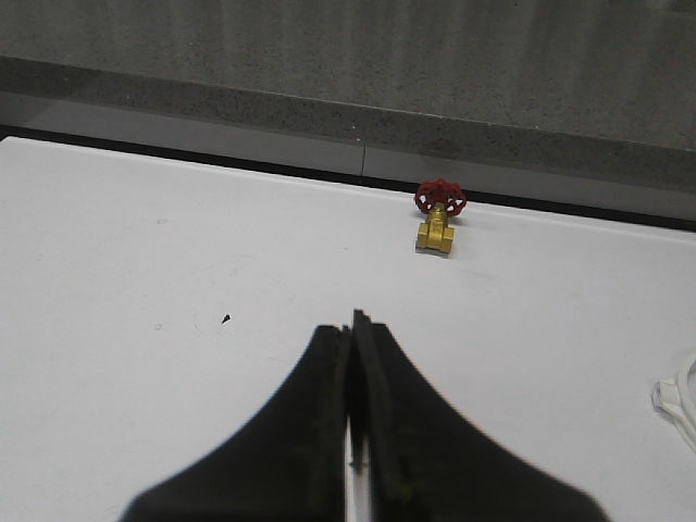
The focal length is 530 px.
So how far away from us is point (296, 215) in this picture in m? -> 0.554
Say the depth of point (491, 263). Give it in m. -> 0.513
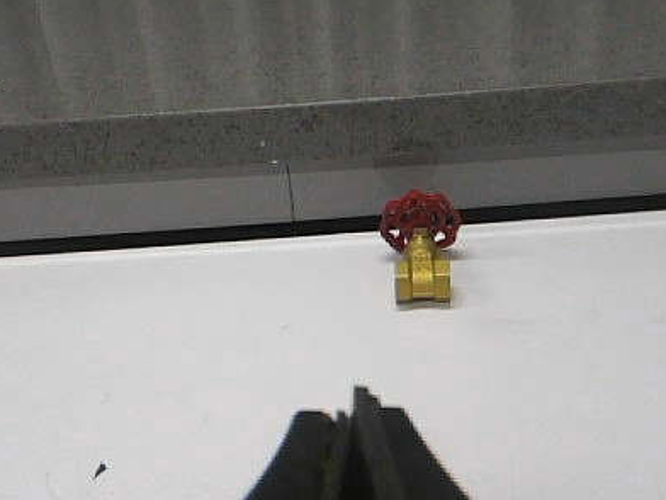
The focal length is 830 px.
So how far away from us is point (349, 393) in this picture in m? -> 0.433
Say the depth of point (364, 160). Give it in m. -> 0.570
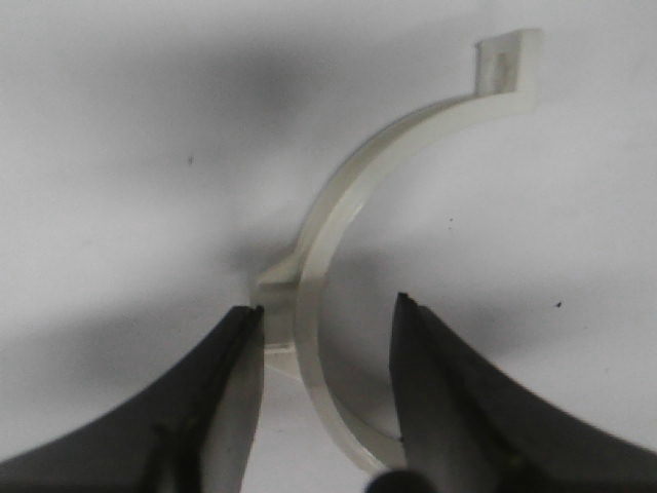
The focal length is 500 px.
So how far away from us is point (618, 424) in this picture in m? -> 0.175
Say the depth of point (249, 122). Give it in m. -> 0.144
